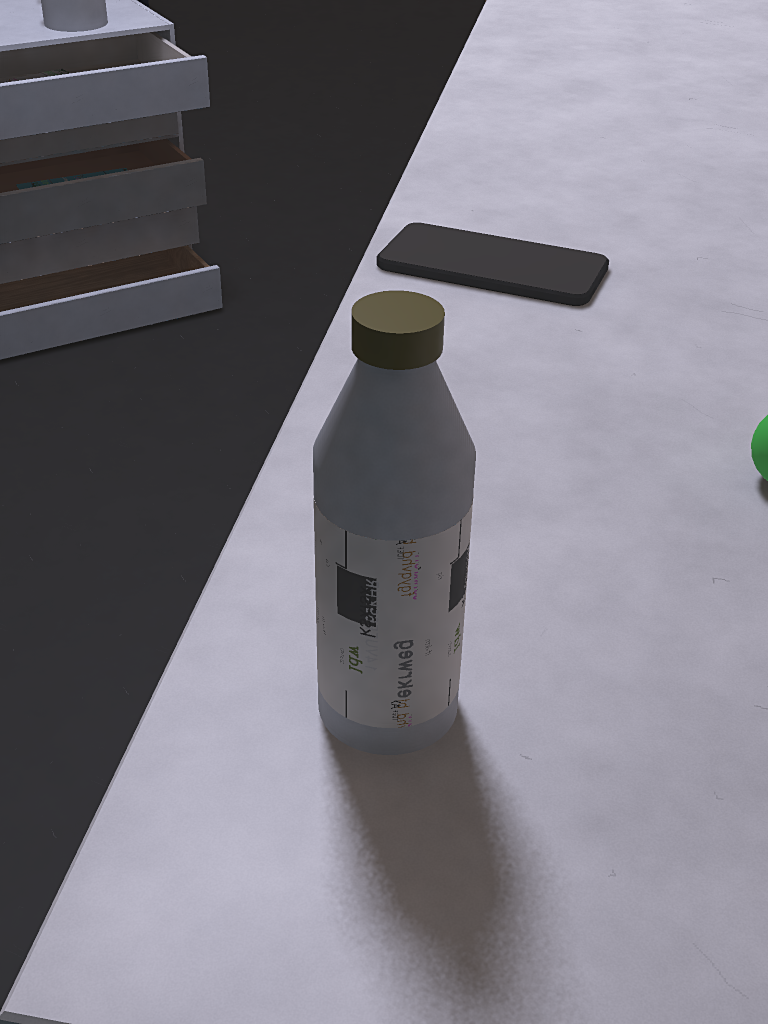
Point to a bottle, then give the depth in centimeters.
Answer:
(392, 534), 40.6 centimeters

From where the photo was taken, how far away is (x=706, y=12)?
138.7 cm

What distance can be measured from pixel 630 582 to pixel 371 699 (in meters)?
0.162

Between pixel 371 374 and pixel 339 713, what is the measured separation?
0.144 meters

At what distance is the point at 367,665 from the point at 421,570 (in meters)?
0.048

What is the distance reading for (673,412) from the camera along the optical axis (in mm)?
679

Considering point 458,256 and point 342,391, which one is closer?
point 342,391

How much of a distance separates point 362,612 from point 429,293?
1.338 ft

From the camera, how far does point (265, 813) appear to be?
17.56 inches

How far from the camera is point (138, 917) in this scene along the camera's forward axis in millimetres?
409

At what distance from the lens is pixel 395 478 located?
39.6 cm

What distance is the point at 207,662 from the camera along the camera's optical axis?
20.08 inches

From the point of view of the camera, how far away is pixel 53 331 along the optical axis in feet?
6.473

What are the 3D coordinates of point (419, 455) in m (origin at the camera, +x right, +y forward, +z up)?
(0.012, 0.396, 0.018)

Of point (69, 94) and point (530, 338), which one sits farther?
point (69, 94)

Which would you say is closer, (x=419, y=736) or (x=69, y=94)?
(x=419, y=736)

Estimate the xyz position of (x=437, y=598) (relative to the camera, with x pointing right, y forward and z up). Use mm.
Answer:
(19, 429, -31)

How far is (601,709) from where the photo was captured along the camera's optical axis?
1.613 ft
